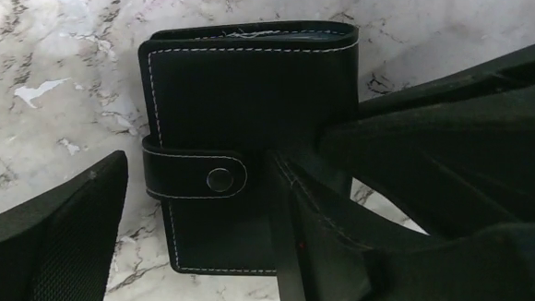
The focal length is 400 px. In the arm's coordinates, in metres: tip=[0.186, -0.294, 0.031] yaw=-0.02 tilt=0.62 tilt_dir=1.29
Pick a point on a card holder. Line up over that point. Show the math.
Card holder: pixel (250, 83)
Where the gripper would land: (195, 159)
Gap right in the picture ≈ 0.018 m
Gap up in the picture ≈ 0.029 m
Picture right, in the arm's axes = (cos(yaw), sin(yaw)) = (cos(-0.02), sin(-0.02)) = (1.000, -0.020)
Picture up, in the arm's axes = (-sin(yaw), cos(yaw)) = (0.020, 1.000)
Move = gap right × picture right + gap up × picture up = 0.018 × (1.000, -0.020) + 0.029 × (0.020, 1.000) = (0.019, 0.029) m
New position = tip + move = (0.186, -0.294) + (0.019, 0.029) = (0.205, -0.265) m
Length of the move = √(0.019² + 0.029²) = 0.035 m
Already lined up (within 0.02 m)? 0.035 ≥ 0.02, so no
